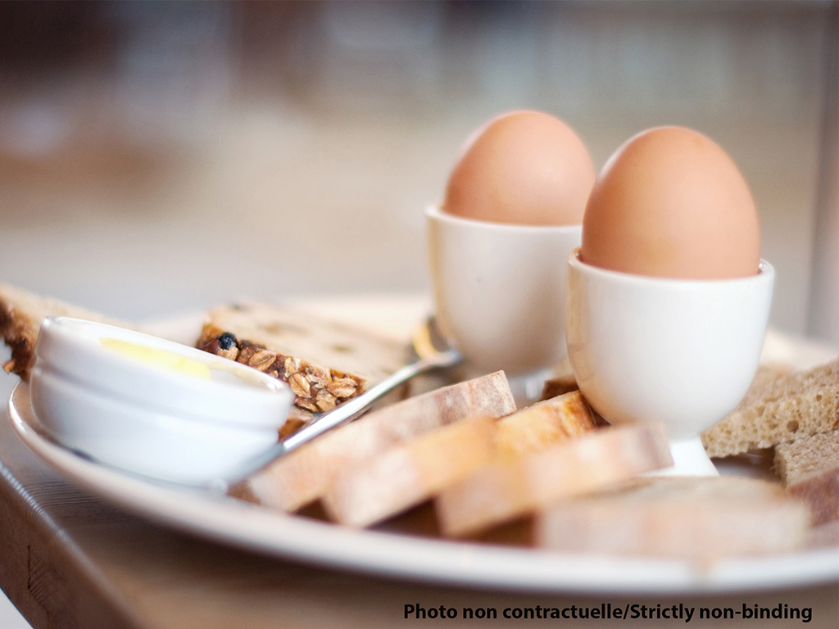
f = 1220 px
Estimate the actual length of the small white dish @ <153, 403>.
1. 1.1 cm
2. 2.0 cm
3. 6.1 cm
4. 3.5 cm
3. 6.1 cm

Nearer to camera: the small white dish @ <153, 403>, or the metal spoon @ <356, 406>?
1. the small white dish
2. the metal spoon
1. the small white dish

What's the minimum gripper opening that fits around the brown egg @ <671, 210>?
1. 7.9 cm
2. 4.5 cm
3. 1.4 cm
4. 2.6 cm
2. 4.5 cm

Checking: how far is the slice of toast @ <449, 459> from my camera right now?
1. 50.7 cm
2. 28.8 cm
2. 28.8 cm

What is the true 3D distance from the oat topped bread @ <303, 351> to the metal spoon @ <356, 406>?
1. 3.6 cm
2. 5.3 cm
1. 3.6 cm

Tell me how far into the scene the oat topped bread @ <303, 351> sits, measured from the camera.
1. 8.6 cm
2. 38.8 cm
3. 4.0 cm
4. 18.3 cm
2. 38.8 cm

